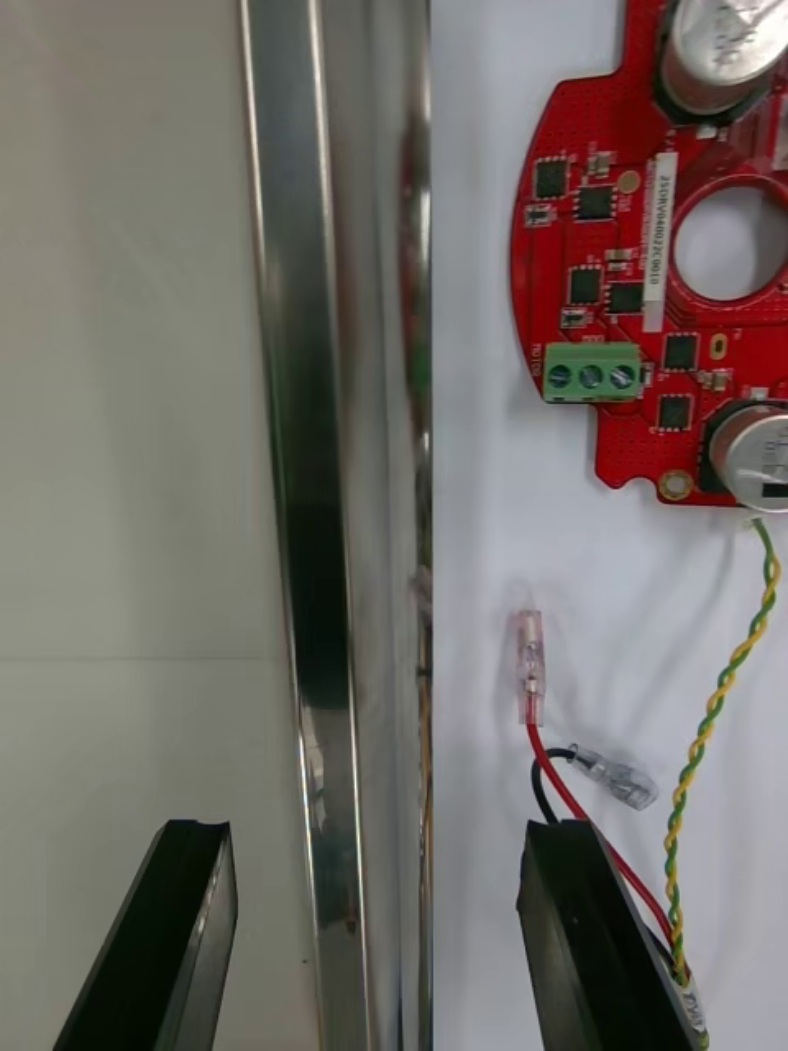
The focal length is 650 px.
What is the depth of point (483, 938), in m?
0.167
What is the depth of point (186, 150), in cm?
12.0
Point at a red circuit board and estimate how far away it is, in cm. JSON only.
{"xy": [619, 128], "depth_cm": 10.7}
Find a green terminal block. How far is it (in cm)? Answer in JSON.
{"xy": [565, 370], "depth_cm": 10.7}
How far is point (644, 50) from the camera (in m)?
0.102
